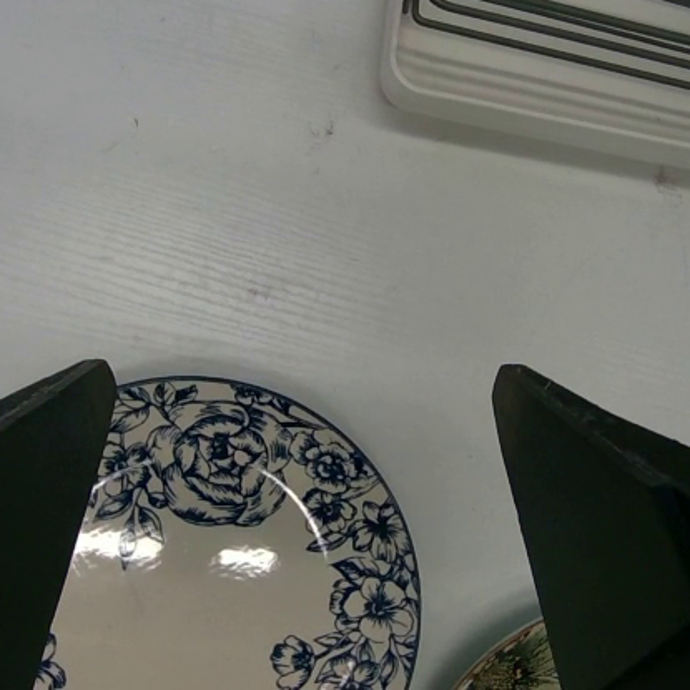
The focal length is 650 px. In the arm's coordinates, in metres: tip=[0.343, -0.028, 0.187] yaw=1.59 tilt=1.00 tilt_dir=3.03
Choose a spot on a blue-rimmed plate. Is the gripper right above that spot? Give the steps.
Blue-rimmed plate: at (253, 559)
Spot straight below the gripper: (248, 373)
Gap right in the image: about 0.002 m
Gap up in the image: about -0.087 m
Image right, in the arm's axes = (cos(yaw), sin(yaw)) = (cos(1.59), sin(1.59)) = (-0.019, 1.000)
Image up, in the arm's axes = (-sin(yaw), cos(yaw)) = (-1.000, -0.019)
Move = gap right * image right + gap up * image up = 0.002 * (-0.019, 1.000) + (-0.087) * (-1.000, -0.019) = (0.087, 0.004) m
New position = tip + move = (0.343, -0.028) + (0.087, 0.004) = (0.430, -0.024) m
Length of the move = sqrt(0.087^2 + 0.004^2) = 0.087 m
Lined up (within 0.02 m)? 0.087 >= 0.02, so no
